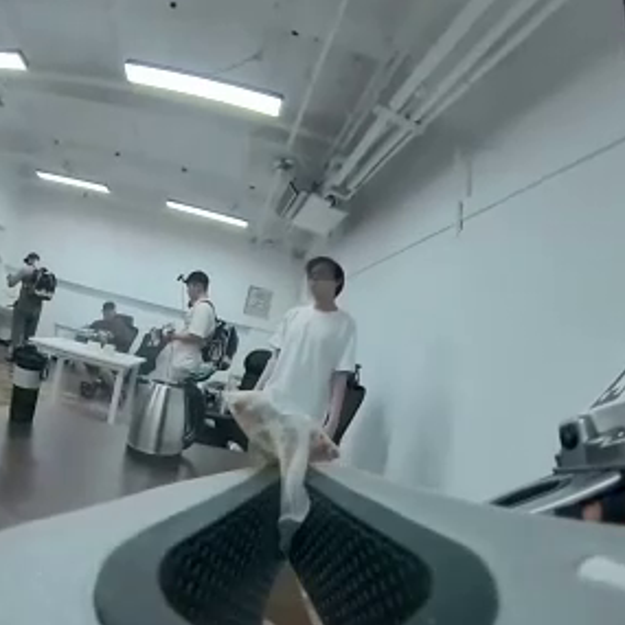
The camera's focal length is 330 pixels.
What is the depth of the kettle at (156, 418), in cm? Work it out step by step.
Actual span ≈ 15.9 cm
Edge pixels: (133, 415), (192, 423)
Span in the image = √((192 − 133)² + (423 − 415)²) = 60 px
Distance = focal length × actual span / span in the image = 330 × 15.9 / 60 = 87.5 cm
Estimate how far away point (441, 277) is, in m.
2.074
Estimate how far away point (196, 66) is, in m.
2.802
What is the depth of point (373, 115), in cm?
261.7
